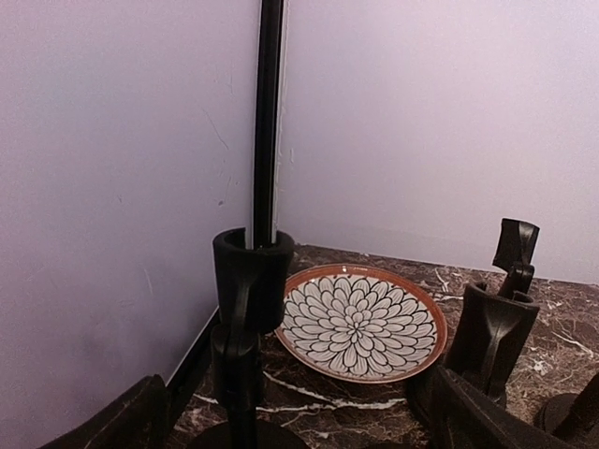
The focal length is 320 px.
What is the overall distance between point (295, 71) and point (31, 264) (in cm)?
47.9

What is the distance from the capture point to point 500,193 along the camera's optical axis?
48.9 cm

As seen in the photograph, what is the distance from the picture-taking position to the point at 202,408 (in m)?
0.26

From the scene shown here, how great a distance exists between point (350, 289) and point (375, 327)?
7.6cm

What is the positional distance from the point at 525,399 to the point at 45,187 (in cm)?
47.1

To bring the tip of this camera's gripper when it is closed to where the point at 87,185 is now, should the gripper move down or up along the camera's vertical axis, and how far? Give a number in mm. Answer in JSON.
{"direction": "up", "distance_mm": 81}

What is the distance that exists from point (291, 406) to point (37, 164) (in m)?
0.28

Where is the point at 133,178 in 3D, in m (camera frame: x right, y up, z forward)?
(-0.129, 0.039, 0.239)

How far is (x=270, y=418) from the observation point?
25.5 centimetres

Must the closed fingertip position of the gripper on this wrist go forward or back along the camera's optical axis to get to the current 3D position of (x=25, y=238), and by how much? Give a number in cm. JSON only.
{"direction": "forward", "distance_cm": 4.8}

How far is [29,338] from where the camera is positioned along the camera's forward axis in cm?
14.2

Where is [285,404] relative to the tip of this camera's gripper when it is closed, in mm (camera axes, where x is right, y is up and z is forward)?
(-8, -114, 178)

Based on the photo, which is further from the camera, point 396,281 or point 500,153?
point 500,153

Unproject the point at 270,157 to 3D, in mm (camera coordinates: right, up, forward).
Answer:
(-36, 116, 540)

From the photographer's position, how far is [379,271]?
0.43 metres

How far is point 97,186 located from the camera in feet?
0.66

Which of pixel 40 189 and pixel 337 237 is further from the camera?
pixel 337 237

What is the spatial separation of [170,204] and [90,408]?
205 millimetres

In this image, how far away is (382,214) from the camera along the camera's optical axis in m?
0.56

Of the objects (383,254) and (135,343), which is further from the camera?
(383,254)

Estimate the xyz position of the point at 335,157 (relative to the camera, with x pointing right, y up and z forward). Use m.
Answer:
(0.075, 0.117, 0.539)

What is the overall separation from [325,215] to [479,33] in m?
0.43

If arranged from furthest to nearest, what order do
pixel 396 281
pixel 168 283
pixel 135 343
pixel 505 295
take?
pixel 396 281, pixel 168 283, pixel 135 343, pixel 505 295

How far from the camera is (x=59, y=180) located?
162mm

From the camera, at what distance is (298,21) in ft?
1.52

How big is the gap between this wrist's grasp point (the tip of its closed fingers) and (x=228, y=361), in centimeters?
4.5

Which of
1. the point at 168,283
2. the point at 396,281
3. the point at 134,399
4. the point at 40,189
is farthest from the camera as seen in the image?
the point at 396,281
